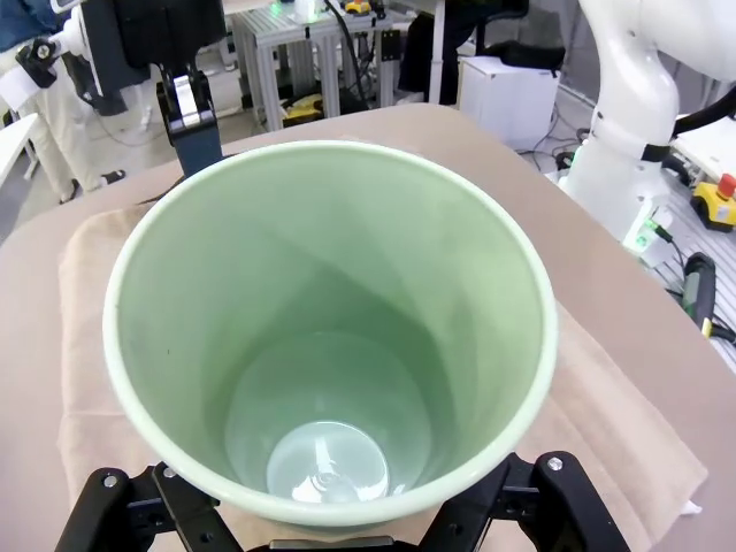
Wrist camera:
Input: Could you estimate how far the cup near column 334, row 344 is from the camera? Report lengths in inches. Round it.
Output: approximately 6 in
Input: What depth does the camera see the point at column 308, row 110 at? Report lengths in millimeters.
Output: approximately 1915 mm
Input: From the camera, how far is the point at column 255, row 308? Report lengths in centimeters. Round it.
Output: approximately 14 cm
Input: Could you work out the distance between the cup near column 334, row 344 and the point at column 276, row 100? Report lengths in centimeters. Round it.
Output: approximately 179 cm
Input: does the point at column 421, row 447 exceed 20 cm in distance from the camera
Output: no
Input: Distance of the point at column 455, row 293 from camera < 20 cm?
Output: yes
